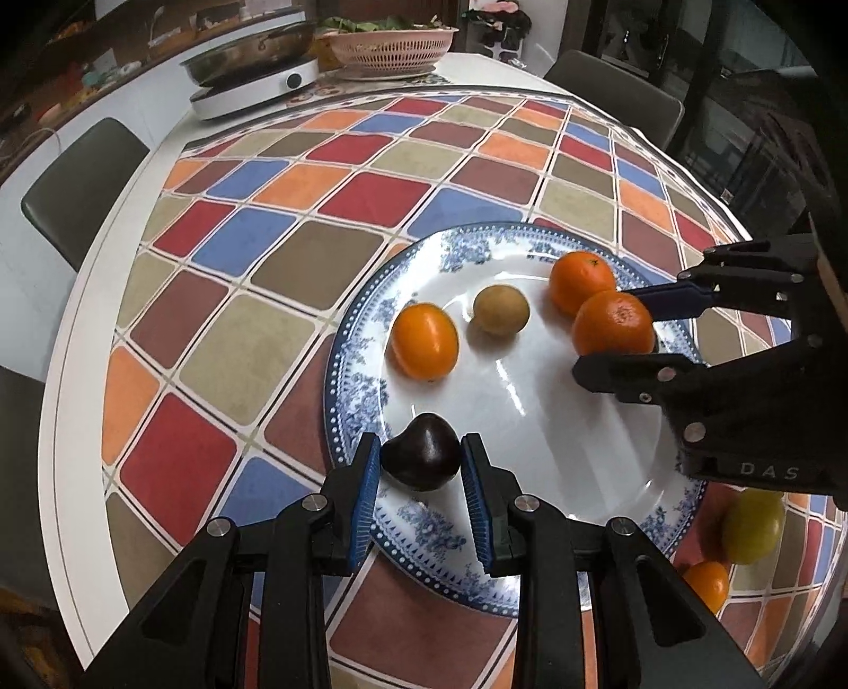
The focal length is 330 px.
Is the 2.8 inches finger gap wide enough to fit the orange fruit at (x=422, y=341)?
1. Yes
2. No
1
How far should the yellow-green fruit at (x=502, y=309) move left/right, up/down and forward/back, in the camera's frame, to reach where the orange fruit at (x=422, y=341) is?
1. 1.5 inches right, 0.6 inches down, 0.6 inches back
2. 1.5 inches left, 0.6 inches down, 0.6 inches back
2
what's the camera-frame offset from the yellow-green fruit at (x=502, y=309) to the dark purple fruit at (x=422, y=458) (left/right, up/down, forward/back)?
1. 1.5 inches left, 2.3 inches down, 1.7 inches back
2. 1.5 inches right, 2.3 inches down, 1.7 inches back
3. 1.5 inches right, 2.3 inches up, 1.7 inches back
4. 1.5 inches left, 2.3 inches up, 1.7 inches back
1
